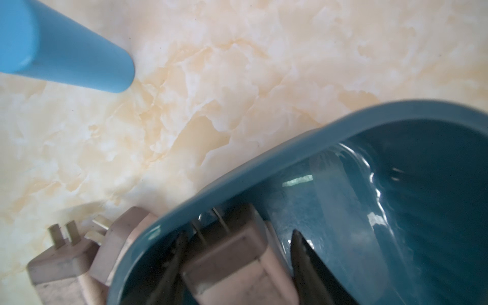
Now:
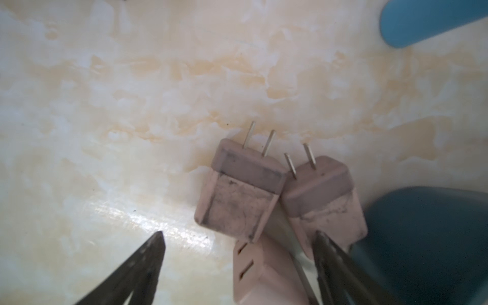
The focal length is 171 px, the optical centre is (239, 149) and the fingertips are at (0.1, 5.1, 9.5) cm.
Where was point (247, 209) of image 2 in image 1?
[70, 296]
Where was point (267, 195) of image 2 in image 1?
[73, 280]
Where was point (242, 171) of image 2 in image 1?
[45, 275]
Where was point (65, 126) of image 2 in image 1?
out of view
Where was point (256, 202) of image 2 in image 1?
[71, 288]
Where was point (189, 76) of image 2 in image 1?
[16, 214]
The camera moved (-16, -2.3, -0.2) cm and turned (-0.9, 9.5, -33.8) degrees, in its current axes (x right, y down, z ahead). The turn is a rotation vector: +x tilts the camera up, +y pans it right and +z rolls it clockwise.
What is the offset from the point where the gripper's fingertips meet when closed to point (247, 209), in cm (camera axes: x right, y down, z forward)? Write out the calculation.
In image 1: (70, 296)
Lens distortion: small
Without the rotation = (70, 296) rotated by (0.9, -9.5, 33.8) degrees = (-68, 172)
Shift in x = -68 - 247 = -315 px
Pixels from centre = -68 - 239 = -307 px
Depth = (focal length · move right - pixels from centre · move ahead) / shift = (171 · (-16) - (-307) · (-0.2)) / (-315) = (-2736 - 61.4) / (-315) = -2797.4 / (-315) = 8.9 cm
Right of the camera ≈ 0.4 cm
Down from the camera ≈ 2.9 cm
From the fingertips = (right, down, depth) - fingertips = (0.4, 2.9, 8.9) - (0.1, 5.1, 9.5) = (0.3, -2.2, -0.6) cm
Would closing now pinch that exact spot? no
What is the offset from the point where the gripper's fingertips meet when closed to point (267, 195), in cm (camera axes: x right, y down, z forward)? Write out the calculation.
In image 1: (73, 280)
Lens distortion: small
Without the rotation = (73, 280) rotated by (0.9, -9.5, 33.8) degrees = (-52, 157)
Shift in x = -52 - 267 = -319 px
Pixels from centre = -52 - 239 = -291 px
Depth = (focal length · move right - pixels from centre · move ahead) / shift = (171 · (-16) - (-291) · (-0.2)) / (-319) = (-2736 - 58.2) / (-319) = -2794.2 / (-319) = 8.8 cm
Right of the camera ≈ 1.4 cm
Down from the camera ≈ 2.2 cm
From the fingertips = (right, down, depth) - fingertips = (1.4, 2.2, 8.8) - (0.1, 5.1, 9.5) = (1.3, -2.9, -0.7) cm
Would closing now pinch that exact spot? no
